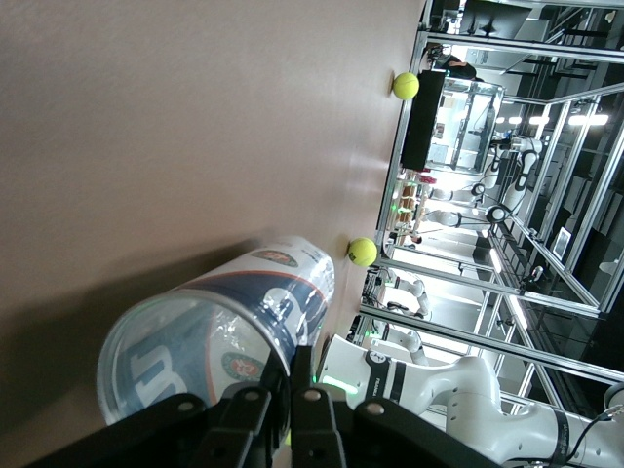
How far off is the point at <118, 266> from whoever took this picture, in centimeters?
16.8
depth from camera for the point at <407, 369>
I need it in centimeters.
83.2
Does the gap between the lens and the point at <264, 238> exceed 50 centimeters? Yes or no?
No
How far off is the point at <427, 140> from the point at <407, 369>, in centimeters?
138.6
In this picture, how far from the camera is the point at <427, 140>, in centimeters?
191.4
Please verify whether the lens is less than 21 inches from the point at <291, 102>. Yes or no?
Yes
